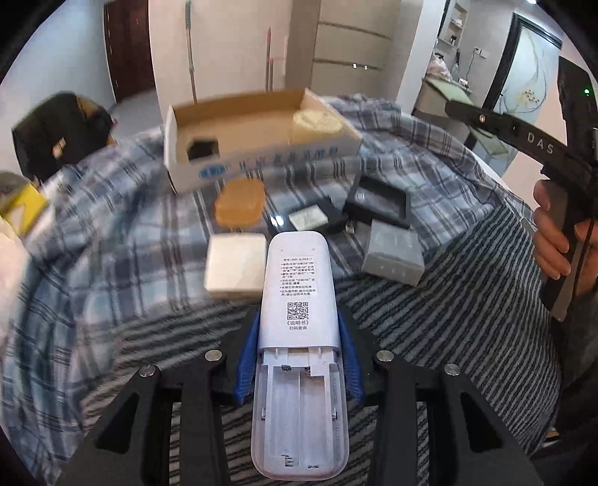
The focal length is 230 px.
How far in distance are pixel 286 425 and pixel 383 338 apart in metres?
0.091

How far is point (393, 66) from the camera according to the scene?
1.200 metres

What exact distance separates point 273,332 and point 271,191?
177 mm

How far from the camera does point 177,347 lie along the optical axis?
0.418ft

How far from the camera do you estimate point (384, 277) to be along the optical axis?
0.166m

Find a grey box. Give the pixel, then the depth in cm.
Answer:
(394, 254), 16.1 cm

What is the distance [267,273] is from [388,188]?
0.627 feet

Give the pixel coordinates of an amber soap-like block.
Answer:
[239,204]

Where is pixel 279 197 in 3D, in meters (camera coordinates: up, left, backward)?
(0.058, 0.020, -0.239)

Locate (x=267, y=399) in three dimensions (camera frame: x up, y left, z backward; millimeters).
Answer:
(-60, 13, -80)

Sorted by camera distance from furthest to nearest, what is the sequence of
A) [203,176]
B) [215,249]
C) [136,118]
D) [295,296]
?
[136,118] > [203,176] > [215,249] > [295,296]

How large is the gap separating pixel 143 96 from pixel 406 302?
4278 mm

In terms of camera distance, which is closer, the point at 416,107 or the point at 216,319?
the point at 216,319

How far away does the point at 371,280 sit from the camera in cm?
17.2

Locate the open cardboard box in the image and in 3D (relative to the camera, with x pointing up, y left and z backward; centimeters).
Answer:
(258, 165), at (9.5, 4.4, -23.6)

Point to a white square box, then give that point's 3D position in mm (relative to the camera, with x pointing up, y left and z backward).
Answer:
(234, 266), at (-11, 47, -165)

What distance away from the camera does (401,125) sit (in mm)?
343

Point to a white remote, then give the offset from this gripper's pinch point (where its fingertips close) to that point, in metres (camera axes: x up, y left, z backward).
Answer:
[299,329], offset (0.000, -0.001, 0.030)

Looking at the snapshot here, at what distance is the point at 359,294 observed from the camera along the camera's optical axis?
162 mm

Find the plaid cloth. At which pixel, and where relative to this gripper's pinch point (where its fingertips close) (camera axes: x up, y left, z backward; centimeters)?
(112, 232), offset (5.5, 18.7, -4.4)

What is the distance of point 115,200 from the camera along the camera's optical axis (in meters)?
0.196

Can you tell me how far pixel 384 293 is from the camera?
159 mm

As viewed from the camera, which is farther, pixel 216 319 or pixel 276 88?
pixel 276 88
